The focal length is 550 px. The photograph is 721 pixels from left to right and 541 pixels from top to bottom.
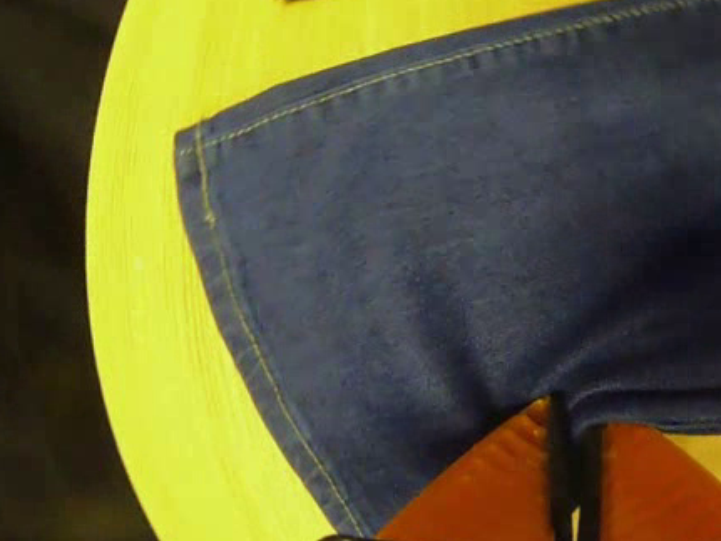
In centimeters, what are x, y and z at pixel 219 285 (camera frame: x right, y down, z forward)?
(-5.2, 0.7, 19.2)

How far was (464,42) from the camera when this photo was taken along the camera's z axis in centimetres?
16.9

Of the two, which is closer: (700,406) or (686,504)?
(686,504)

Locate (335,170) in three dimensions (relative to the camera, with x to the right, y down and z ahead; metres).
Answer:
(-0.009, -0.037, 0.180)

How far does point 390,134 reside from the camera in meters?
0.174

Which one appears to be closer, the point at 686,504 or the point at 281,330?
the point at 686,504

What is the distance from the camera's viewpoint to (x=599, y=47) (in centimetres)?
15.2

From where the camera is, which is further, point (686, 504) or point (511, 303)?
point (511, 303)

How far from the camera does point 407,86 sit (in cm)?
17.4

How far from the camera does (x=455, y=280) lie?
6.35 inches

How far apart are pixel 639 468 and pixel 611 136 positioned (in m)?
0.113

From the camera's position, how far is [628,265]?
145 mm

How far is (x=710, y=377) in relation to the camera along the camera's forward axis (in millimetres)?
128

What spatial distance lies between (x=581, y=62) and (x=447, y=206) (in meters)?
0.071

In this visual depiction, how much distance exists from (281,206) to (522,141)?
8.6cm

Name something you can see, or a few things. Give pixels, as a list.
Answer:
- yellow wooden bench [163, 89]

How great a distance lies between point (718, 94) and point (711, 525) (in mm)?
148

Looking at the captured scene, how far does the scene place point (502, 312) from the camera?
15.5 cm
